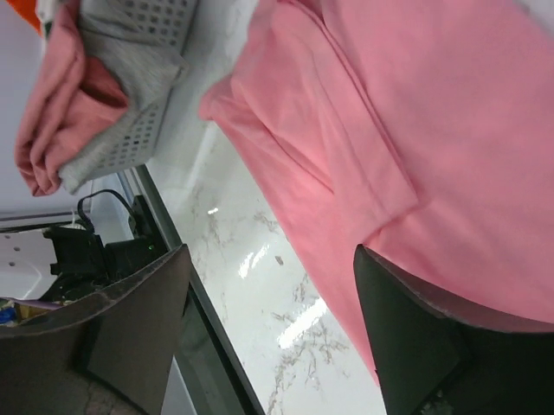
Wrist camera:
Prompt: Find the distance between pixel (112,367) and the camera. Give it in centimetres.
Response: About 8.0 centimetres.

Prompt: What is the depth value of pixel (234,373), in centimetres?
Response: About 38.3 centimetres.

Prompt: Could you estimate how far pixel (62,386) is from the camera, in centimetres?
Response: About 6.3 centimetres.

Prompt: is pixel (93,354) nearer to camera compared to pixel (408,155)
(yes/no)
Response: Yes.

